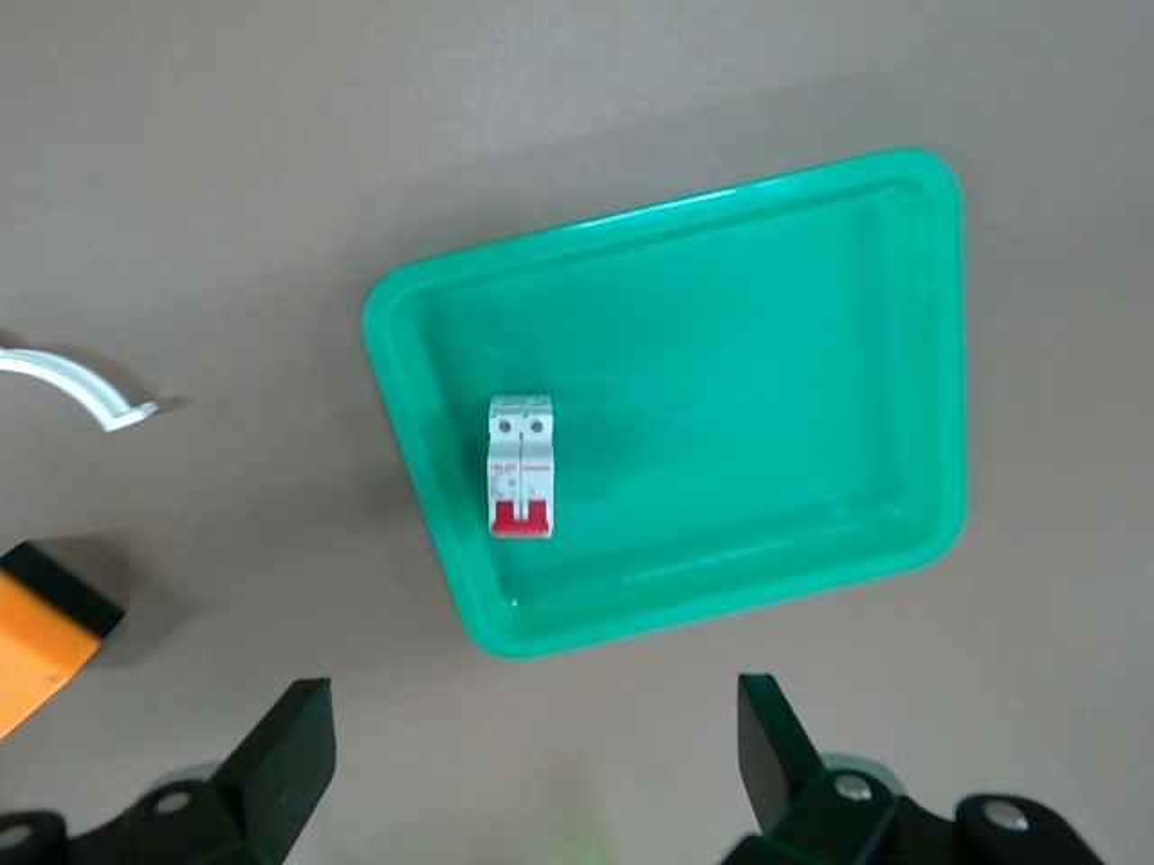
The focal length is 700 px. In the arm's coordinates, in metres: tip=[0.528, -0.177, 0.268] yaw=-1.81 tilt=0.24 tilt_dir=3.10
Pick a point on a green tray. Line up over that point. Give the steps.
Green tray: at (743, 350)
Going straight down, the gripper lands at: (534, 375)
Offset right in the image ≈ 0.128 m
Offset up in the image ≈ 0.013 m
Image right, in the arm's axes = (cos(yaw), sin(yaw)) = (cos(-1.81), sin(-1.81)) = (-0.237, -0.972)
Image up, in the arm's axes = (-sin(yaw), cos(yaw)) = (0.972, -0.237)
Move = offset right · image right + offset up · image up = 0.128 · (-0.237, -0.972) + 0.013 · (0.972, -0.237) = (-0.018, -0.127) m
New position = tip + move = (0.528, -0.177) + (-0.018, -0.127) = (0.510, -0.304) m
Length of the move = √((-0.018)² + (-0.127)²) = 0.128 m
Already lined up (within 0.02 m)? 0.128 ≥ 0.02, so no
